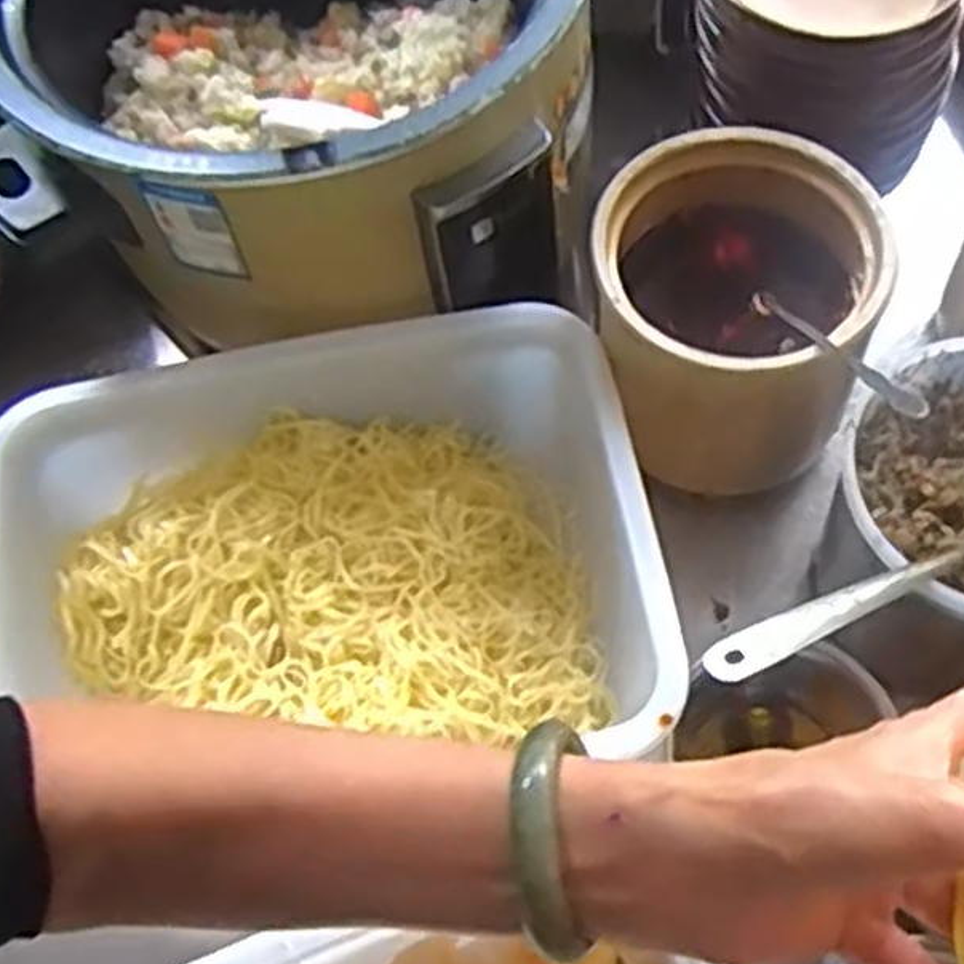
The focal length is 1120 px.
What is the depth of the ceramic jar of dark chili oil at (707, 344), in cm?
66.6
